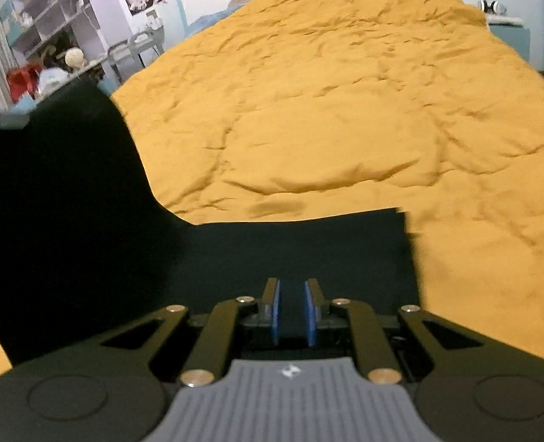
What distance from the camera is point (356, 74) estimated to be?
0.609 metres

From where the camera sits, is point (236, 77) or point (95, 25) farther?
point (95, 25)

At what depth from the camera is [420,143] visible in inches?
14.15

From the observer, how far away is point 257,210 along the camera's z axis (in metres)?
0.363

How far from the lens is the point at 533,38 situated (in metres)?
1.221

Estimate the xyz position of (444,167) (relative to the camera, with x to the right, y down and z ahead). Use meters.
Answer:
(0.196, -0.061, 0.323)

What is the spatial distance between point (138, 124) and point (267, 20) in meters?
0.828

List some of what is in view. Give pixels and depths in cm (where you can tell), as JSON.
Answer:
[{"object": "yellow bedspread", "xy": [339, 103], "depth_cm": 51.9}, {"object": "black pants", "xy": [83, 231]}]

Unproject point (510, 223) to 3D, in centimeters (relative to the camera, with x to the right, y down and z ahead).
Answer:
(21.6, 0.4, 23.3)

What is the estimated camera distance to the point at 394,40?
77.4cm

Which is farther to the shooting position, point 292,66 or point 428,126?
point 292,66

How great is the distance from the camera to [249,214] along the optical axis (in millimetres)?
365

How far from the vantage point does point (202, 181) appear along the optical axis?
1.494 feet

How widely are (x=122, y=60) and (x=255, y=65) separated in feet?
4.200

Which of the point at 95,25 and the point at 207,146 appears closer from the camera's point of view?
the point at 207,146

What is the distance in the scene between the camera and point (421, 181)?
316mm

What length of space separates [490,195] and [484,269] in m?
0.108

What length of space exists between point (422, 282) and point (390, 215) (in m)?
0.069
